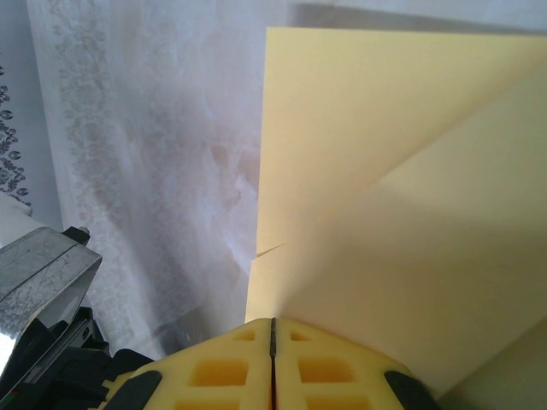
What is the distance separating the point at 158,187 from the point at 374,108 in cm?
12.3

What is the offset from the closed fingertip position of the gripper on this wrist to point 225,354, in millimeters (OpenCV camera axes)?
(-11, -5, -23)

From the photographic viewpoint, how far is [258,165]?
0.313 feet

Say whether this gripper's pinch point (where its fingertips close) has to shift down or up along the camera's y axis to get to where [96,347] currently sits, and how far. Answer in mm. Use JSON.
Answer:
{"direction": "down", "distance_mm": 40}

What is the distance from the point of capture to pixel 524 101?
4.5cm

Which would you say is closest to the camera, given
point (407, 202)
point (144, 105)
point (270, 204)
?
point (407, 202)

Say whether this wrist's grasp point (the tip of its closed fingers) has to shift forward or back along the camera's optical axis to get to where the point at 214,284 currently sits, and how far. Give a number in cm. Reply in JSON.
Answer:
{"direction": "forward", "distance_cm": 3.9}

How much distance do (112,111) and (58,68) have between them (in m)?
0.174

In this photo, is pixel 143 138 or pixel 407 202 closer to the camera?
pixel 407 202

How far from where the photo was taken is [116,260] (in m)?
0.262

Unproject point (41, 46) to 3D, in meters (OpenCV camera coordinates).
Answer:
(-0.258, -0.180, 0.369)

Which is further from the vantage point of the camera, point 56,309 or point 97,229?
point 97,229

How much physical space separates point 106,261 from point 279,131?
26.9 centimetres

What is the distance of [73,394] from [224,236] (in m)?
0.093

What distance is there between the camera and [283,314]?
0.312 ft

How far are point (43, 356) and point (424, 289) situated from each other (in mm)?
160

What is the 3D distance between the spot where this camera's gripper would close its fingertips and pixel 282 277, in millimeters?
16

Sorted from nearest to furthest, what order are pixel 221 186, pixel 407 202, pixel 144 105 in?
pixel 407 202 → pixel 221 186 → pixel 144 105

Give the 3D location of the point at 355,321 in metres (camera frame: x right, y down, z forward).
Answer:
(0.019, 0.025, 0.076)

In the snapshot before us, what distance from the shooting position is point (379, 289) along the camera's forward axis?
0.070 metres

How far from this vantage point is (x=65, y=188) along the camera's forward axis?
0.421 meters

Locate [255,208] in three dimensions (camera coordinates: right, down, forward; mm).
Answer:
(-5, 0, 100)

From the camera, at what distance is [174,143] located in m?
0.137

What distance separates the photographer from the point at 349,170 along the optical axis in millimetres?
71

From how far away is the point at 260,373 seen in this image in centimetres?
6.3

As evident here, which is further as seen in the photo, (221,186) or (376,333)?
(221,186)

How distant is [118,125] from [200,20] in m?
0.113
